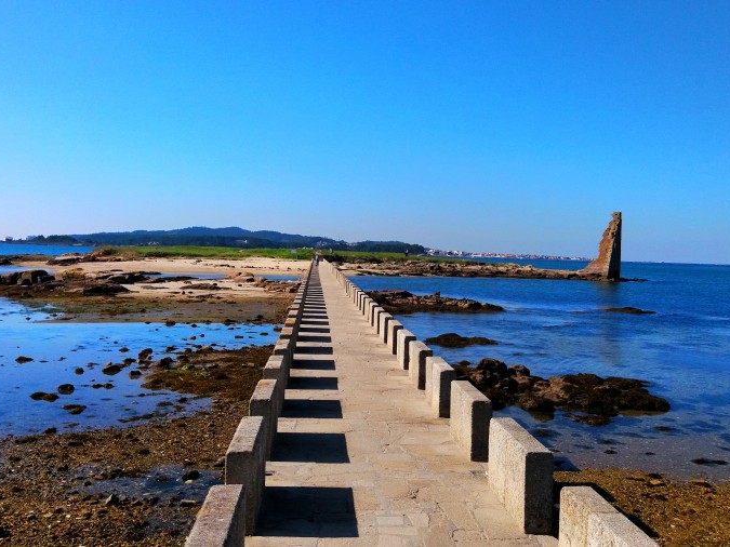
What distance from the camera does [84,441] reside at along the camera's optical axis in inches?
402

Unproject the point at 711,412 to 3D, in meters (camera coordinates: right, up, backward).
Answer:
(7.70, -3.10, -14.17)

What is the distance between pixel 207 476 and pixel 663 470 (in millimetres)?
6621

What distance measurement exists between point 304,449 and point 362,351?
659 cm

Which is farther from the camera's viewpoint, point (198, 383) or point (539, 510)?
point (198, 383)

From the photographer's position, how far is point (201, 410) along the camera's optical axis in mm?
12276

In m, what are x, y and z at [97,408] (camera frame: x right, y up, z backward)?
(-4.89, -2.48, -12.42)

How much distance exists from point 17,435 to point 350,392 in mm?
5277

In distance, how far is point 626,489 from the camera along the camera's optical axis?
339 inches

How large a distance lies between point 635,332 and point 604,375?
14064mm

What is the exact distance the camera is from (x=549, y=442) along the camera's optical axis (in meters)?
11.1

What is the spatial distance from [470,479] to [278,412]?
116 inches

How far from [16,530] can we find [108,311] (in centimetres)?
2413

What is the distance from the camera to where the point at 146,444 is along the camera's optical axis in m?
10.0

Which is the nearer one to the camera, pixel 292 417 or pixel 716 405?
pixel 292 417

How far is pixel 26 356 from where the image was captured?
59.7 feet

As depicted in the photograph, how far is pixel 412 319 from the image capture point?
32196 millimetres

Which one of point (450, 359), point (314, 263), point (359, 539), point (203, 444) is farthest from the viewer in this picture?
point (314, 263)

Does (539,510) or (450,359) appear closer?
(539,510)

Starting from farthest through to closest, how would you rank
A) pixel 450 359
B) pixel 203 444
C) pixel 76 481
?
pixel 450 359, pixel 203 444, pixel 76 481

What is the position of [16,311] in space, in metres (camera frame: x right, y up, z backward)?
(-15.18, -1.69, -29.81)

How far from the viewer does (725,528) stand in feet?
24.5

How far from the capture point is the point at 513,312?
3811 centimetres
